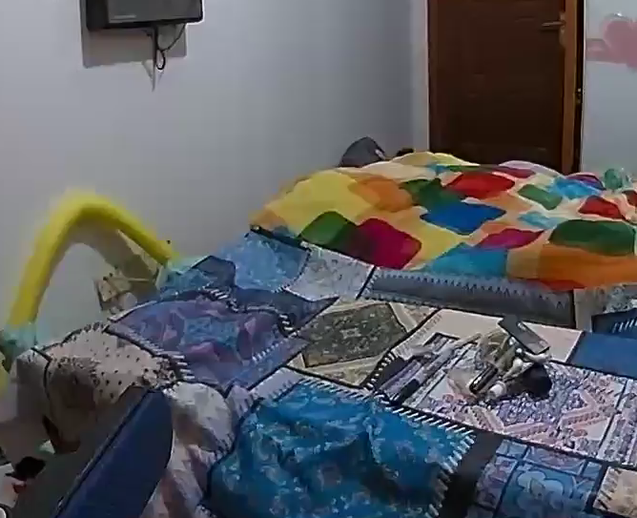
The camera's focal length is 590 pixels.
small clutter position in the image ... 508,359
